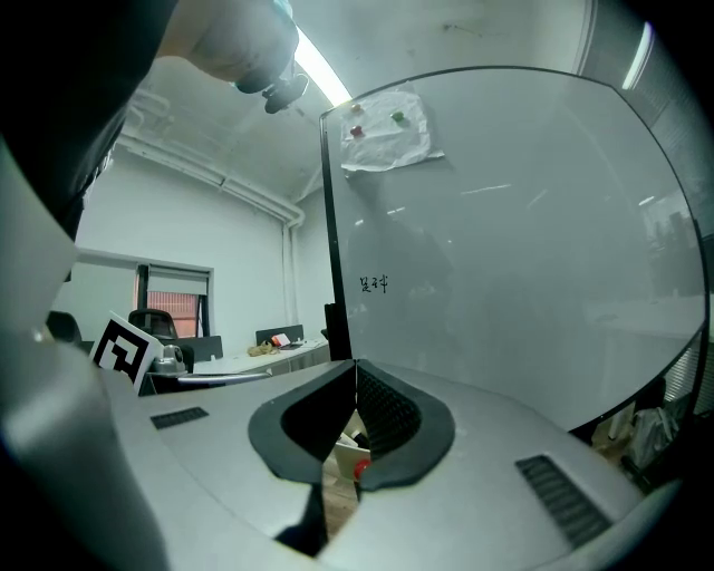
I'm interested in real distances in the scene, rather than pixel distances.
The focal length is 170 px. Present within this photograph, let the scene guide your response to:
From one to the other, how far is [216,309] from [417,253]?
2210 mm

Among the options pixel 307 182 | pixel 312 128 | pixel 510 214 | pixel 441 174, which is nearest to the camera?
pixel 510 214

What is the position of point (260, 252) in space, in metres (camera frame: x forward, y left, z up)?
(2.262, 1.425, 0.435)

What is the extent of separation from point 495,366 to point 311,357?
8.599ft

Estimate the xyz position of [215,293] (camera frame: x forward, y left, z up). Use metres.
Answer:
(1.630, 1.652, -0.136)

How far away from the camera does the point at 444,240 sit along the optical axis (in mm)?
239

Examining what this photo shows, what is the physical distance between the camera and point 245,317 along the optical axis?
1.896m

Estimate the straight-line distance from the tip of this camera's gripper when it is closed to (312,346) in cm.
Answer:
214.7

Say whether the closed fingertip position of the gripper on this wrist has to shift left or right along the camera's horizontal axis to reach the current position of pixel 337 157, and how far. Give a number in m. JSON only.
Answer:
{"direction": "left", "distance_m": 0.039}

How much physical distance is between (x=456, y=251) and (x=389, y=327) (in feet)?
0.514

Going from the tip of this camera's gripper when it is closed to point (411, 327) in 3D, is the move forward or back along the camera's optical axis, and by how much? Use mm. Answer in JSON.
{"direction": "forward", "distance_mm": 143}

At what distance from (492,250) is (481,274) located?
0.041m

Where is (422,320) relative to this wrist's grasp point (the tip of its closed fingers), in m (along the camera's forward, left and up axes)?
(0.137, -0.105, -0.005)

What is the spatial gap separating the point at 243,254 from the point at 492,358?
2575 mm

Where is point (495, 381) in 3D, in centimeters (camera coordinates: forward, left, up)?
(18.9, -20.7, -15.0)

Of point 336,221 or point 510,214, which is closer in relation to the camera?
point 510,214

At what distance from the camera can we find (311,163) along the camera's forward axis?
239.3 cm

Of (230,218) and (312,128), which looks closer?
(312,128)

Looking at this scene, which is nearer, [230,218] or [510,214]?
[510,214]

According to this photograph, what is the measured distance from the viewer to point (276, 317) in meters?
2.278

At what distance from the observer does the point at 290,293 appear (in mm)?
2554

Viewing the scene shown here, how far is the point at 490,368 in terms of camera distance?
19.6 cm

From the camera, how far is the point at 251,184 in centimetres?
186.5

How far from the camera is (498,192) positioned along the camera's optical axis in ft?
0.675

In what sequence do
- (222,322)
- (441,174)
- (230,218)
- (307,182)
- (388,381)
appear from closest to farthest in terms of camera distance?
(388,381), (441,174), (222,322), (230,218), (307,182)

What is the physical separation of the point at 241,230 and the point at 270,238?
0.487 metres

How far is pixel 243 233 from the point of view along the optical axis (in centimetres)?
207.1
